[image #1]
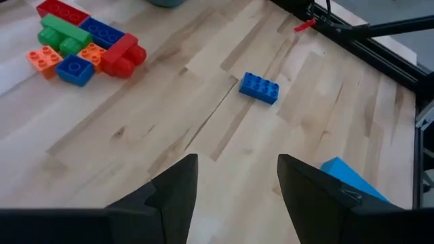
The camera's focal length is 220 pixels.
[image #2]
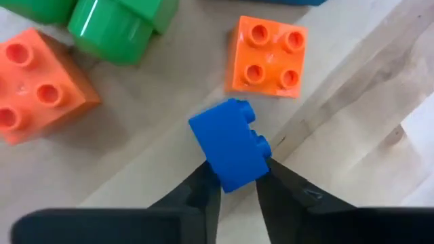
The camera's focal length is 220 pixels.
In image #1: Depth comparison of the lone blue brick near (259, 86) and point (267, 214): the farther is the lone blue brick near (259, 86).
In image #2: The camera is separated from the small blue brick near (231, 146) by eight centimetres.
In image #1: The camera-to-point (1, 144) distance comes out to twenty-five centimetres.
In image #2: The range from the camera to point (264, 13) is eleven centimetres.
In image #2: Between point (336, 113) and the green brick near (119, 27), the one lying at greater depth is point (336, 113).
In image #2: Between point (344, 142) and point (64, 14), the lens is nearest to point (64, 14).
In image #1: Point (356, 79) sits forty-eight centimetres from the camera.
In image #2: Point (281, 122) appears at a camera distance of twelve centimetres.
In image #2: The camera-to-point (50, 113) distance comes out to eight centimetres.
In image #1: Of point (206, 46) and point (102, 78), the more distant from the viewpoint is point (206, 46).
